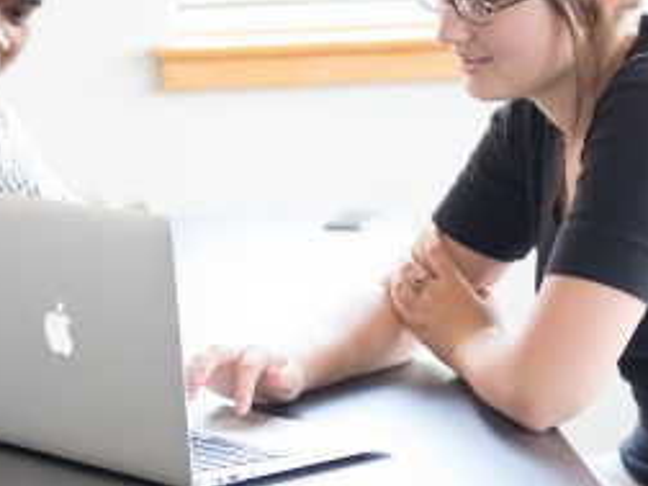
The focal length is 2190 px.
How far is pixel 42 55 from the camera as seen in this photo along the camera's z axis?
3.49 meters

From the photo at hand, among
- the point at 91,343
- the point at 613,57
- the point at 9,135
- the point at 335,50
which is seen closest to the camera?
the point at 91,343

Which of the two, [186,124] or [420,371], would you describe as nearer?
[420,371]

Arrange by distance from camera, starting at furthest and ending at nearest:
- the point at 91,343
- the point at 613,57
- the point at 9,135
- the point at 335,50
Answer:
the point at 335,50 > the point at 9,135 > the point at 613,57 > the point at 91,343

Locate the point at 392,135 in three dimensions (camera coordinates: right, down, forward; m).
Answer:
(0.11, -0.18, 3.58)

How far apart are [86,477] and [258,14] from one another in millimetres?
2021

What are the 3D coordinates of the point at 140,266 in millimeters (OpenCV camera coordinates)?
(-143, 18, 1699)

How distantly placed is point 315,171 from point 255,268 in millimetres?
1004

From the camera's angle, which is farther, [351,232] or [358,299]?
[351,232]

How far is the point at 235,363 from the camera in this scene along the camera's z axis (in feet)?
6.74

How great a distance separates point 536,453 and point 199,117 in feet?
5.79

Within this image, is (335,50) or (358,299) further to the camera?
(335,50)

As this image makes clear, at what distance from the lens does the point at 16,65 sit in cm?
347

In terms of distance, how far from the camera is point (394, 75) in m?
3.55

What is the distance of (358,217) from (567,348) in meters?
0.95

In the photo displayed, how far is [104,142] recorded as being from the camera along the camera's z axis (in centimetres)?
353

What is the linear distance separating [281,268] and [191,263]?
0.38 feet

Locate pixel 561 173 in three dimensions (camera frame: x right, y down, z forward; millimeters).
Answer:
(244, -72, 2280)

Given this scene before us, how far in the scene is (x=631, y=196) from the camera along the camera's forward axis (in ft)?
6.47

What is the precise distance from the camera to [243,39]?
359cm

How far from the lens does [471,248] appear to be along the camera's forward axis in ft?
7.90

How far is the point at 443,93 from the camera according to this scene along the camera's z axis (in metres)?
3.58

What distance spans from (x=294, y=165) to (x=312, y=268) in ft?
3.38
